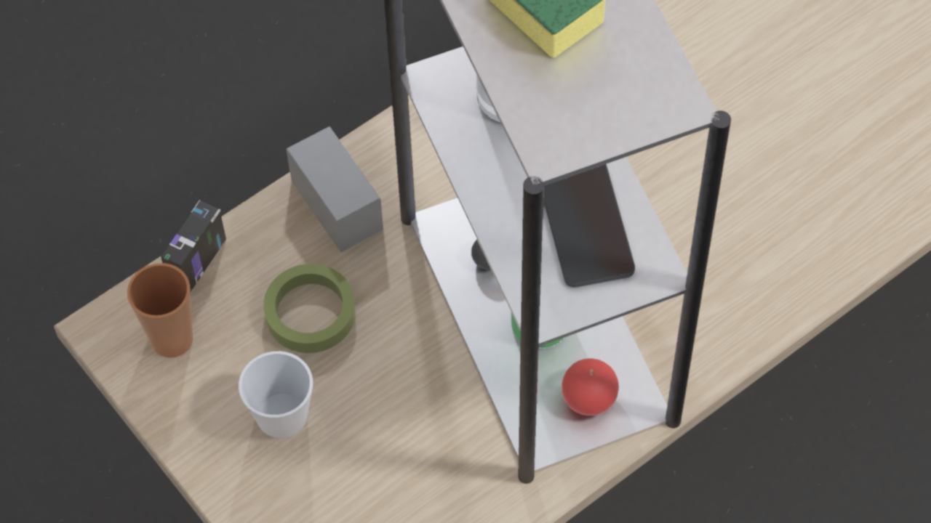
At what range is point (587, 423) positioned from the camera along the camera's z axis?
2.384 m

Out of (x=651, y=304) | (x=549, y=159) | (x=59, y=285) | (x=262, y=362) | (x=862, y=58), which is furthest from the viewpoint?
(x=59, y=285)

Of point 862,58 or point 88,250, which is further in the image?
point 88,250

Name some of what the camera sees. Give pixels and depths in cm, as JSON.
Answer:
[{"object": "cup", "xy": [277, 392], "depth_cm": 240.9}, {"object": "phone", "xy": [588, 229], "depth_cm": 215.5}]

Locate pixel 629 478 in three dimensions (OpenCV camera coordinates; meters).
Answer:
(0.228, 0.302, 3.033)

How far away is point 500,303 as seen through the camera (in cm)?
246.1

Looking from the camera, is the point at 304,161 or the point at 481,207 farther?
the point at 304,161

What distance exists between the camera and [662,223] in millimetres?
2519

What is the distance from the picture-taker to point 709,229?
2021 mm

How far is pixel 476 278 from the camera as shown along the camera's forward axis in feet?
8.127

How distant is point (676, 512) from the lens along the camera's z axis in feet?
9.863

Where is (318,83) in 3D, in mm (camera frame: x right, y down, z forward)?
(-228, -276, 3372)

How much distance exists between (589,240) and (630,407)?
0.311 meters

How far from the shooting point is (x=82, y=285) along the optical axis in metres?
3.199

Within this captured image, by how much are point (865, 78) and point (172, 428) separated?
92.4 centimetres

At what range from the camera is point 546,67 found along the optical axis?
74.93 inches

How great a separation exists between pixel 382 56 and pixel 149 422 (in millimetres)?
1133

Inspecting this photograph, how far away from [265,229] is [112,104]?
3.001 ft
